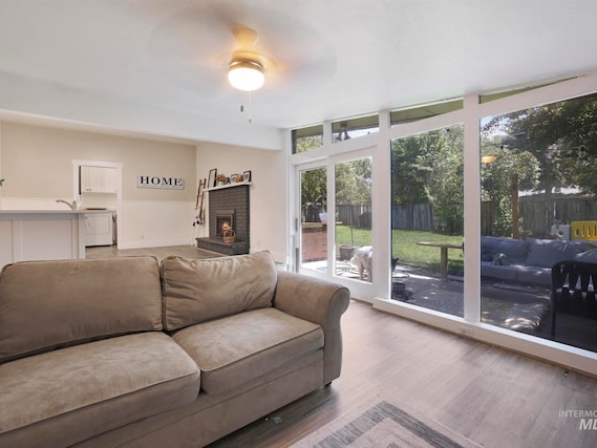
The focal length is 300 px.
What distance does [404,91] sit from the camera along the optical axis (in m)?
2.90

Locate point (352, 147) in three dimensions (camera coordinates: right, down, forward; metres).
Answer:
(0.69, -0.99, 3.86)

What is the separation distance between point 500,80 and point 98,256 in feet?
23.3

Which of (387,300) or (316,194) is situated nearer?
(387,300)

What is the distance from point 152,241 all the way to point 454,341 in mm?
7173

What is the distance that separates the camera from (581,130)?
91.1 inches

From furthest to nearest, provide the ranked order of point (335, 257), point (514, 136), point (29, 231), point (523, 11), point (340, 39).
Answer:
point (335, 257) > point (29, 231) > point (514, 136) > point (340, 39) > point (523, 11)

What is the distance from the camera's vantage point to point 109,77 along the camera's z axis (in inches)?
109

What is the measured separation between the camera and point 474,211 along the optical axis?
2.81 m

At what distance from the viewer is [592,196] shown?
2.26 m

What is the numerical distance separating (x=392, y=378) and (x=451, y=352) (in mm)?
730

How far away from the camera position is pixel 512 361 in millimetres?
2327

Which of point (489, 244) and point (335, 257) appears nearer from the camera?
point (489, 244)

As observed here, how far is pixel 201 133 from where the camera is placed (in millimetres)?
4018

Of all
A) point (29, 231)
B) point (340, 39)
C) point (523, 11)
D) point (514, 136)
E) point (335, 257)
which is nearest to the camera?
point (523, 11)

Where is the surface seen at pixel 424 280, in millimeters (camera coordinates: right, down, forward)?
(1406, 633, 3343)

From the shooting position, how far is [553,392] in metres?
1.94

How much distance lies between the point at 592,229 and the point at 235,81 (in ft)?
9.56

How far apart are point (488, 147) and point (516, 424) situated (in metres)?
2.20

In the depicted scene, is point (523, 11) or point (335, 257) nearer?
point (523, 11)

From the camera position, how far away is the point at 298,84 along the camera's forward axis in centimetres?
282

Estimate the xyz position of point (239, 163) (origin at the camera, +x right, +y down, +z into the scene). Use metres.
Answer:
(-1.23, -1.27, 6.26)

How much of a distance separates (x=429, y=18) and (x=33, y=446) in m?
2.69
